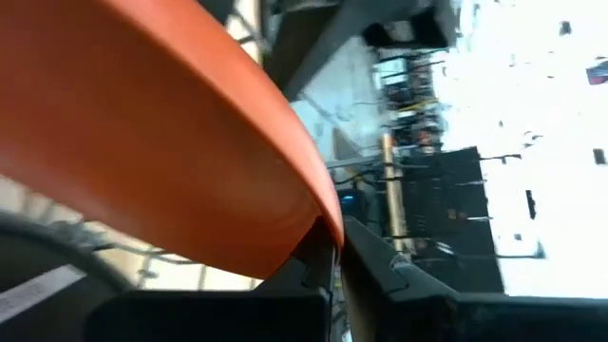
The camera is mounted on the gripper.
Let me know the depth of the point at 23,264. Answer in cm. around 21 cm
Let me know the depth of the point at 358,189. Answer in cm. around 264 cm
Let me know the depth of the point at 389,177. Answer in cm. around 242 cm
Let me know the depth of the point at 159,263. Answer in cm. around 33 cm
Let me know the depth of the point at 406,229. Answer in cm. around 233 cm
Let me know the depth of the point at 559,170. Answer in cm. around 310 cm
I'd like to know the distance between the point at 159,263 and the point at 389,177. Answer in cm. around 224 cm
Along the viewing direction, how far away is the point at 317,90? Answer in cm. around 331 cm
